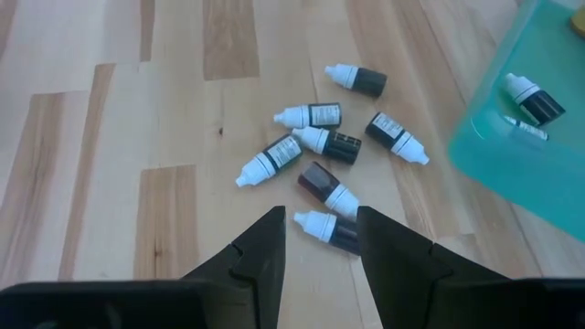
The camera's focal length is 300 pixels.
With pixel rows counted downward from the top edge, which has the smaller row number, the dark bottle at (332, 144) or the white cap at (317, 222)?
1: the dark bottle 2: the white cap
1
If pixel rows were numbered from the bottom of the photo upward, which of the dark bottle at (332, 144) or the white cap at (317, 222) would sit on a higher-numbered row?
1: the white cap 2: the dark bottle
2
